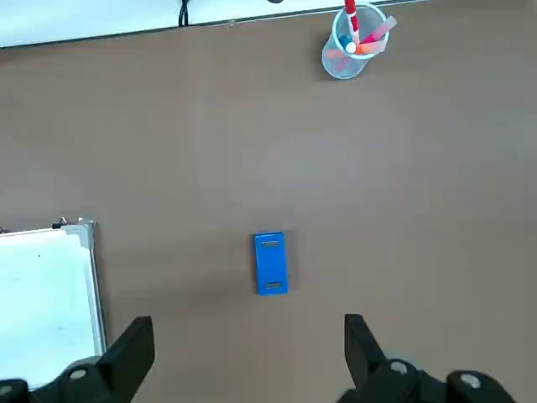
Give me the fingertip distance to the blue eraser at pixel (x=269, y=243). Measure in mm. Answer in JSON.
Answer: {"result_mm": 409}
